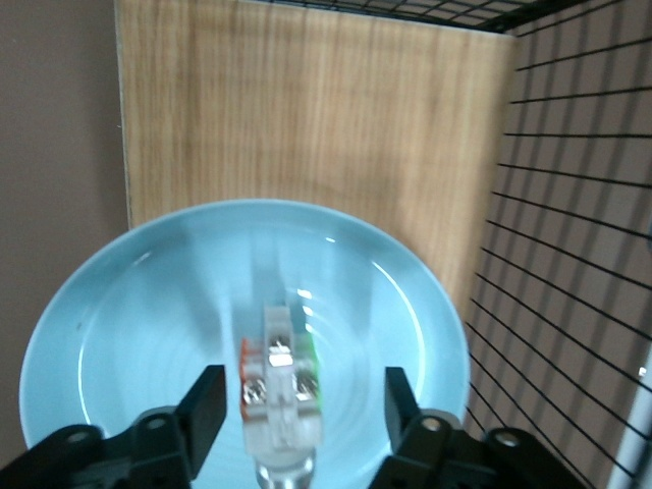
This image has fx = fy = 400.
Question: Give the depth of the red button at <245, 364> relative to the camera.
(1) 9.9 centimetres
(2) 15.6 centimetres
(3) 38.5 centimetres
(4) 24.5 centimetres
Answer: 2

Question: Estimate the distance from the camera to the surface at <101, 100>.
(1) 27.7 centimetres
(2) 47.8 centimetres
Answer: 1

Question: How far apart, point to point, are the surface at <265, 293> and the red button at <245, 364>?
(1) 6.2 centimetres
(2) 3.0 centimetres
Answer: 2

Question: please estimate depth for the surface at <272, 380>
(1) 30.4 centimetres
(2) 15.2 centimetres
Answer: 2

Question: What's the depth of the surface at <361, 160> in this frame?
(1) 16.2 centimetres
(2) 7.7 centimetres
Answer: 1

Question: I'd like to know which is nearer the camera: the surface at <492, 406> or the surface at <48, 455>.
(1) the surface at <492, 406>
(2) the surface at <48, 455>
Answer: 2

